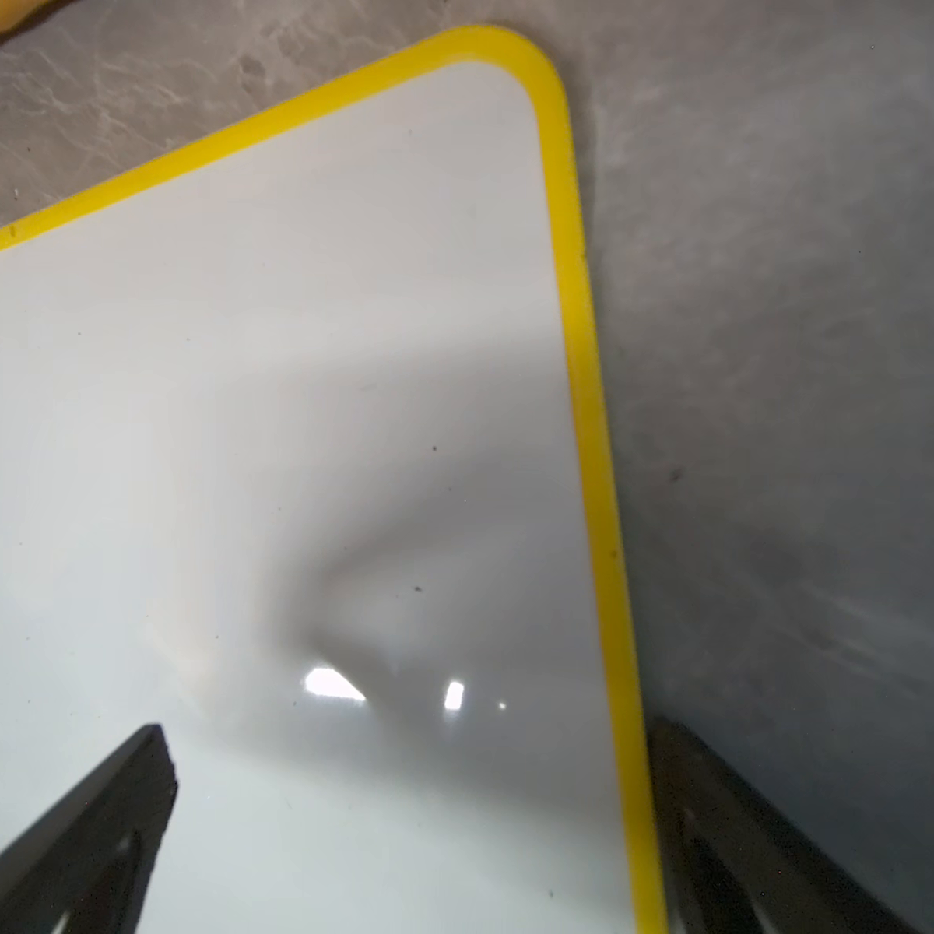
(1) how far is the hand from the whiteboard located at (185, 461) at the finger tips
In cm, please.
Solution: 8.3 cm
